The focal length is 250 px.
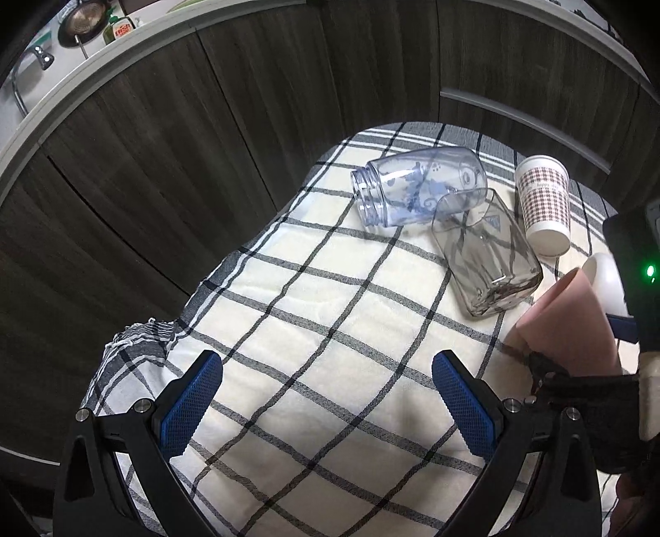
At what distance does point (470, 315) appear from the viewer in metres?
0.188

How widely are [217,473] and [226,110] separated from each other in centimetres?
69.6

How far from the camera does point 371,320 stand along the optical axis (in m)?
0.202

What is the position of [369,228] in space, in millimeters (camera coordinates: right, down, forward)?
(42, -53, 248)

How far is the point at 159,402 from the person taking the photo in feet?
0.215

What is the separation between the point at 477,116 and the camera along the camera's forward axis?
54.8cm

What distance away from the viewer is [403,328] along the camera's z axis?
194 millimetres

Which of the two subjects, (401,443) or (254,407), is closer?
(401,443)

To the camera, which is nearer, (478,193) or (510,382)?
(510,382)

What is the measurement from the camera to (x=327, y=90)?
72.4 cm

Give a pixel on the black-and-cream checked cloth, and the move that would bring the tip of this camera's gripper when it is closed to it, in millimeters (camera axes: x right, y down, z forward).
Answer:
(313, 313), offset (-11, -7, 83)

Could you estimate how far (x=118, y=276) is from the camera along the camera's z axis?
448 millimetres

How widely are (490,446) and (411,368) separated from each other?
12.6 cm

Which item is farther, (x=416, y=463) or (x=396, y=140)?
(x=396, y=140)

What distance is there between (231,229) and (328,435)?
67.4 centimetres

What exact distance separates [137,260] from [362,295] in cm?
55.8

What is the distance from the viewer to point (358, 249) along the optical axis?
0.781ft

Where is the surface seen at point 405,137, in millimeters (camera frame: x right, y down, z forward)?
(118, -214, 324)
